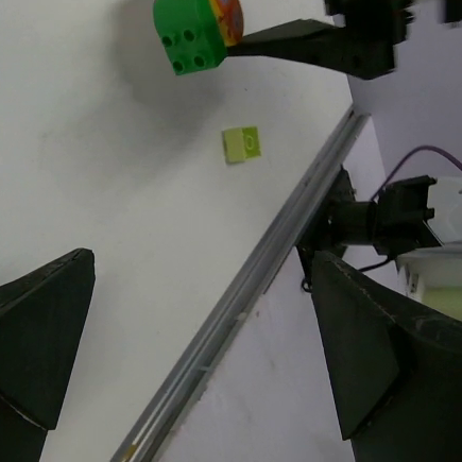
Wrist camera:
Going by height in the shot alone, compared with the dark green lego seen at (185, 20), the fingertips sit lower.
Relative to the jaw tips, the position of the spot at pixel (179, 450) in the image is lower.
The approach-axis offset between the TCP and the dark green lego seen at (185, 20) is 15.7 cm.
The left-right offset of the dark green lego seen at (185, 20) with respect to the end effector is 1.4 cm left.
